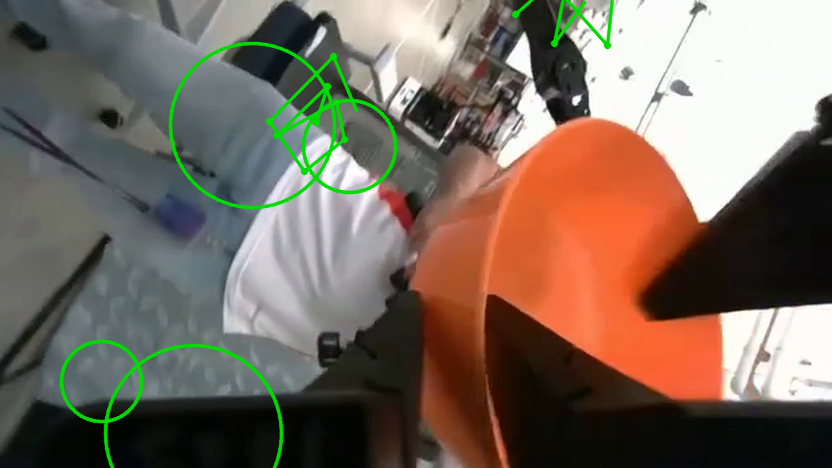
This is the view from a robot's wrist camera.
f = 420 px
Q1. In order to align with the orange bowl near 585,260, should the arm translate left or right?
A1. Easy: right.

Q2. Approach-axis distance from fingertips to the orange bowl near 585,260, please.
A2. Looks like 59 mm.

